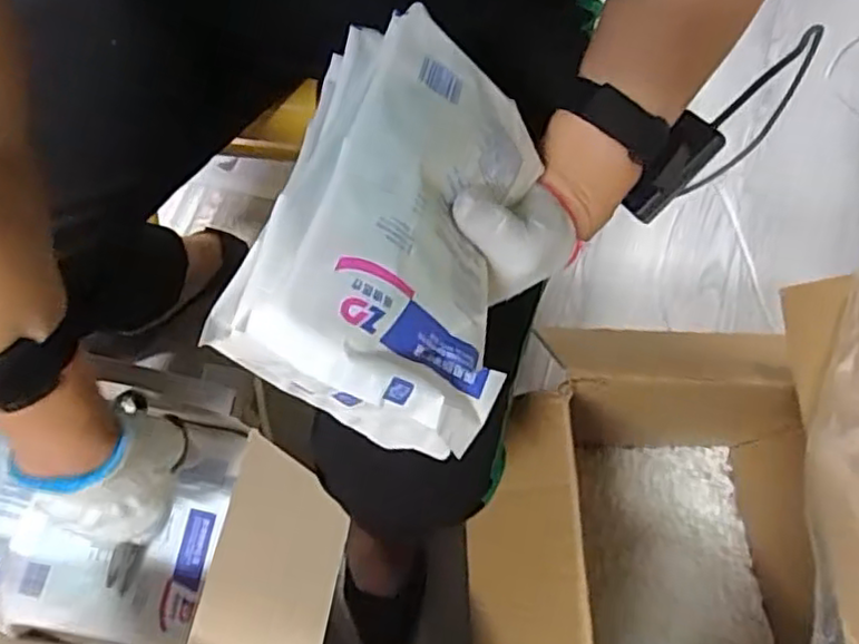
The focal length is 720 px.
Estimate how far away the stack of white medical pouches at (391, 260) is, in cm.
33.8
